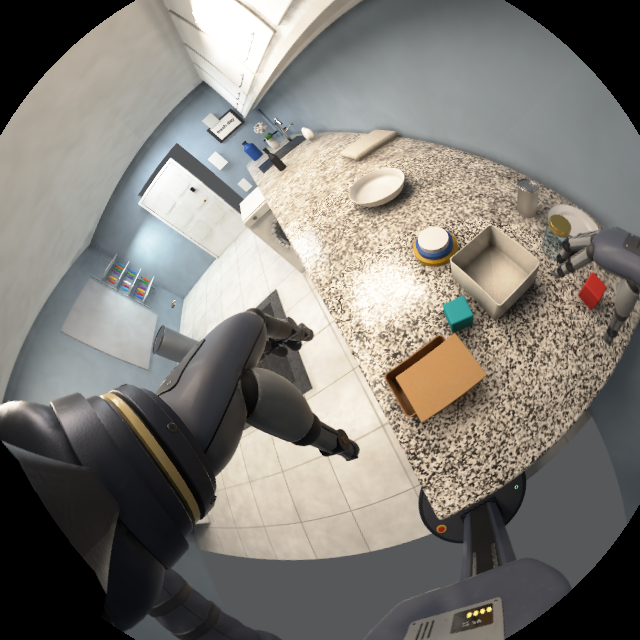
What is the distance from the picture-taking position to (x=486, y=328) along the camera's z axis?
1.198ft

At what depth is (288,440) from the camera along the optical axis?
0.351ft

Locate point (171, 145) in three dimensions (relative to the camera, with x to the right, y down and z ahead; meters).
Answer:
(-2.483, -2.917, 2.303)

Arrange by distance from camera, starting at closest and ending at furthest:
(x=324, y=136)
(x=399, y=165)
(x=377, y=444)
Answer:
(x=399, y=165), (x=377, y=444), (x=324, y=136)

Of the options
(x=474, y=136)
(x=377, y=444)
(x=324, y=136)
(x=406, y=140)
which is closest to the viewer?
(x=474, y=136)

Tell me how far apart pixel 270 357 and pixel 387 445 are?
1283mm

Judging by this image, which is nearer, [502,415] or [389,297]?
[502,415]

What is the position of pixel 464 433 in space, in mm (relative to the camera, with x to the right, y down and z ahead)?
(268, 210, 314)

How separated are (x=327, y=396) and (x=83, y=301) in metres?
4.020

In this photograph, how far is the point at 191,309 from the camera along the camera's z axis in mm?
3929

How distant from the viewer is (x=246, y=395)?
0.289 ft

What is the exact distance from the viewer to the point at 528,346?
0.972 ft

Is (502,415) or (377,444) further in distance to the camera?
(377,444)

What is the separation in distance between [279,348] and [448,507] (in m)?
0.429

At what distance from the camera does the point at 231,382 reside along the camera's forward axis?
8.3cm

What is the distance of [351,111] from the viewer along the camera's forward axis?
3.087 ft

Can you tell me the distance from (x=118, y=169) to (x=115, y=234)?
1.458m

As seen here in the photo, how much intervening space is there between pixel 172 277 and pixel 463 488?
17.428ft

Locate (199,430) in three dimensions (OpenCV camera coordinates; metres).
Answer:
(-0.040, 0.037, 0.061)

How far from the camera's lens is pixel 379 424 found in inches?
49.29

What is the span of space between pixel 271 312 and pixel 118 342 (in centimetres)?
273.2

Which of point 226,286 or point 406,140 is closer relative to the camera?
point 406,140

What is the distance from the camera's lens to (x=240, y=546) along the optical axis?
4.161 ft
